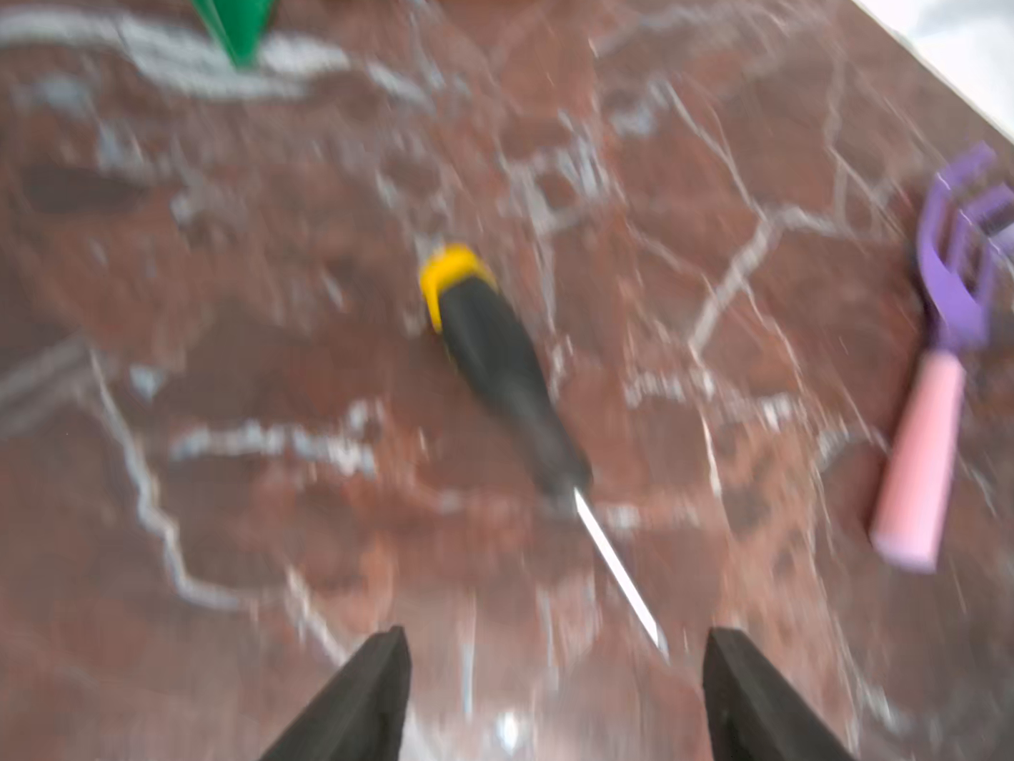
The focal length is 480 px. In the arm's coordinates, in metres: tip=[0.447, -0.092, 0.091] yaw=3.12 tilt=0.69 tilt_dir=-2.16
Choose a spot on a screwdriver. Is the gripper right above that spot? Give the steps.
Screwdriver: at (509, 373)
Going straight down, the gripper lands at: (462, 560)
Error right in the image ~ 0.008 m
Error up in the image ~ 0.059 m
Image right, in the arm's axes = (cos(yaw), sin(yaw)) = (cos(3.12), sin(3.12)) = (-1.000, 0.022)
Image up, in the arm's axes = (-sin(yaw), cos(yaw)) = (-0.022, -1.000)
Move = error right * image right + error up * image up = 0.008 * (-1.000, 0.022) + 0.059 * (-0.022, -1.000) = (-0.009, -0.059) m
New position = tip + move = (0.447, -0.092) + (-0.009, -0.059) = (0.438, -0.151) m
Length of the move = sqrt((-0.009)**2 + (-0.059)**2) = 0.060 m
Lined up (within 0.02 m)? 0.060 >= 0.02, so no
